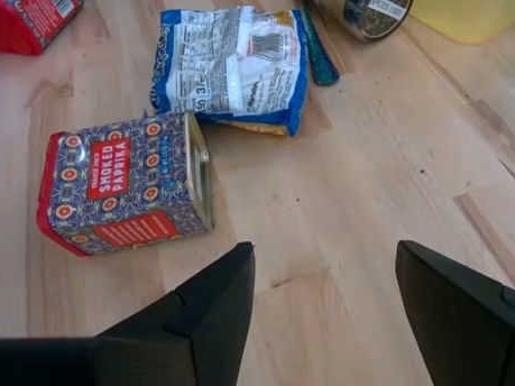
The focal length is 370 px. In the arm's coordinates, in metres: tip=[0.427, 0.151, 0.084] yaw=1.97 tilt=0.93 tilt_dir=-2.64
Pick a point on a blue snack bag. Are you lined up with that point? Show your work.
Blue snack bag: pixel (236, 62)
Where the gripper would land, going straight down: (341, 331)
Error right in the image ≈ -0.060 m
Error up in the image ≈ 0.165 m
Image right, in the arm's axes = (cos(yaw), sin(yaw)) = (cos(1.97), sin(1.97)) = (-0.389, 0.921)
Image up, in the arm's axes = (-sin(yaw), cos(yaw)) = (-0.921, -0.389)
Move = error right × image right + error up × image up = -0.060 × (-0.389, 0.921) + 0.165 × (-0.921, -0.389) = (-0.129, -0.119) m
Target = tip + move = (0.427, 0.151) + (-0.129, -0.119) = (0.298, 0.032) m
Distance to move = √((-0.129)² + (-0.119)²) = 0.176 m
Lined up (within 0.02 m)? 0.176 ≥ 0.02, so no
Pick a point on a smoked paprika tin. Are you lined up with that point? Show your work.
Smoked paprika tin: pixel (126, 184)
Where the gripper would land, going straight down: (341, 331)
Error right in the image ≈ -0.107 m
Error up in the image ≈ 0.065 m
Image right, in the arm's axes = (cos(yaw), sin(yaw)) = (cos(1.97), sin(1.97)) = (-0.389, 0.921)
Image up, in the arm's axes = (-sin(yaw), cos(yaw)) = (-0.921, -0.389)
Move = error right × image right + error up × image up = -0.107 × (-0.389, 0.921) + 0.065 × (-0.921, -0.389) = (-0.018, -0.124) m
Target = tip + move = (0.427, 0.151) + (-0.018, -0.124) = (0.409, 0.027) m
Distance to move = √((-0.018)² + (-0.124)²) = 0.125 m
Lined up (within 0.02 m)? 0.125 ≥ 0.02, so no
